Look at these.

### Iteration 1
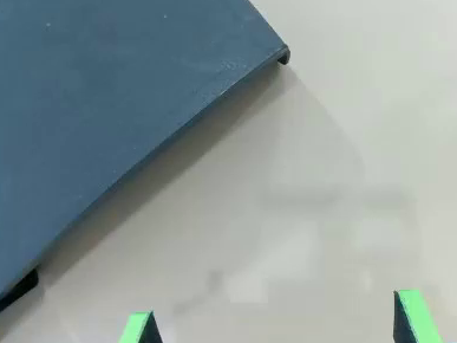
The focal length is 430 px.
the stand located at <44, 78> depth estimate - 212mm
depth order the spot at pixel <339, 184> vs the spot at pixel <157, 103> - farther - The spot at pixel <339, 184>

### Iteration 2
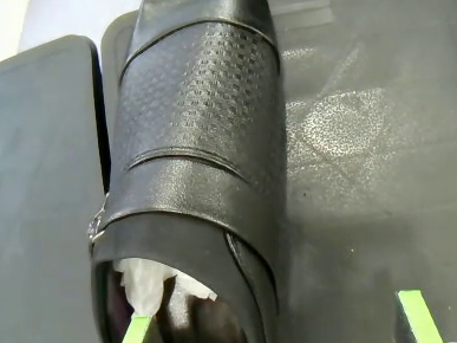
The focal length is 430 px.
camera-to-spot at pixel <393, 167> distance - 214mm
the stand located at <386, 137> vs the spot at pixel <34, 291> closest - The stand located at <386, 137>
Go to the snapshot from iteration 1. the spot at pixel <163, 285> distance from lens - 260mm

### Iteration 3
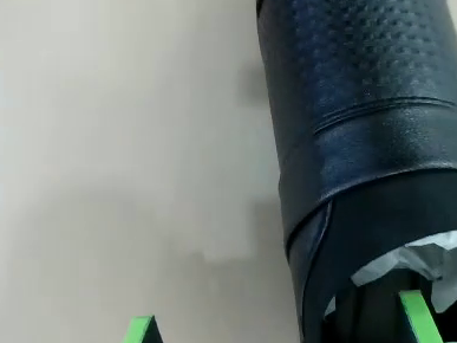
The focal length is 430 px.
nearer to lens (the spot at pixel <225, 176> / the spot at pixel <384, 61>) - The spot at pixel <384, 61>
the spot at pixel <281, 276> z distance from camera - 208mm
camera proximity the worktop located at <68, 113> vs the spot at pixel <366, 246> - The spot at pixel <366, 246>
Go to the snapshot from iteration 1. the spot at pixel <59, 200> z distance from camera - 215mm
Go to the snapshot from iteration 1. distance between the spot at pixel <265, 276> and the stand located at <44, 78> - 166mm
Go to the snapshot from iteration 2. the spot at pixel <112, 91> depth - 247mm
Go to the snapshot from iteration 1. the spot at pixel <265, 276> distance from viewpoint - 245mm
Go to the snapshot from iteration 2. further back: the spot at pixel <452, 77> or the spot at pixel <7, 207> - The spot at pixel <7, 207>
